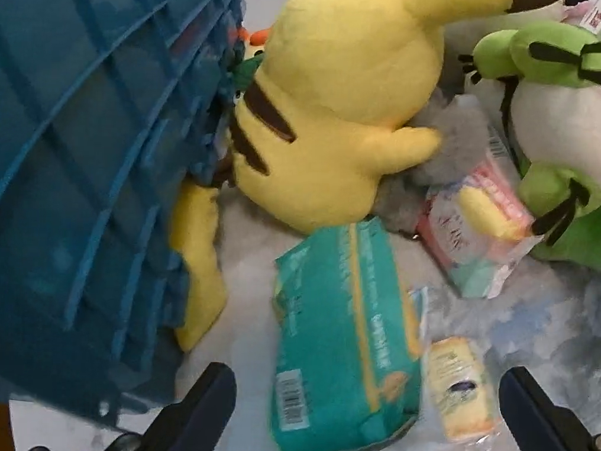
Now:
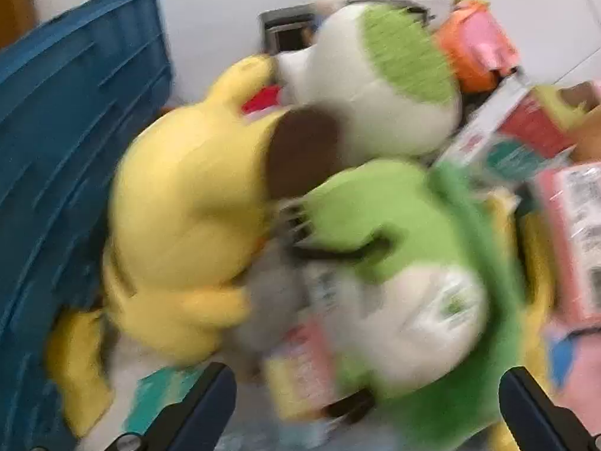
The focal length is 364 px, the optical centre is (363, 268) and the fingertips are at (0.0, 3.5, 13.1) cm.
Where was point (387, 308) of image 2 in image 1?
[600, 103]
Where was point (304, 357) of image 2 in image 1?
[493, 188]
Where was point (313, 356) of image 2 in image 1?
[499, 187]
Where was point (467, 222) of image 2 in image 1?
out of view
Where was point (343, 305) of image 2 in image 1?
[554, 111]
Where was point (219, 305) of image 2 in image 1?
[402, 140]
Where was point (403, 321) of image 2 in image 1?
out of view
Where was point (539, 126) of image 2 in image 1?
out of view
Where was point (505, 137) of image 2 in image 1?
out of view
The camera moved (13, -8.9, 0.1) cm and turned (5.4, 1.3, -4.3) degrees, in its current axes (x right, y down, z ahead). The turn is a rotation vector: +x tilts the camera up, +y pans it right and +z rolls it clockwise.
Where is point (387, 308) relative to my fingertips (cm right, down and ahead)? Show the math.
In image 1: (600, 103)
Lens distortion: too large to triangulate
Estimated depth ≈ 17.3 cm
Right of the camera = (x - centre x) × depth / focal length = (387 - 363) × 17.3 / 364 = 1.1 cm
Down from the camera = (y - centre y) × depth / focal length = (308 - 268) × 17.3 / 364 = 1.9 cm
From the fingertips = (right, down, depth) - fingertips = (1.1, 1.9, 17.3) - (0.0, 3.5, 13.1) = (1.1, -1.6, 4.2) cm
Between the fingers? no
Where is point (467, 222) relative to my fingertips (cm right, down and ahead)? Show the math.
In image 1: out of view, so can't triangulate
Estimated depth ≈ 18.0 cm
Right of the camera ≈ 5.3 cm
Down from the camera ≈ -2.4 cm
From the fingertips = (right, down, depth) - fingertips = (5.3, -2.4, 18.0) - (0.0, 3.5, 13.1) = (5.3, -5.9, 4.9) cm
Between the fingers? no
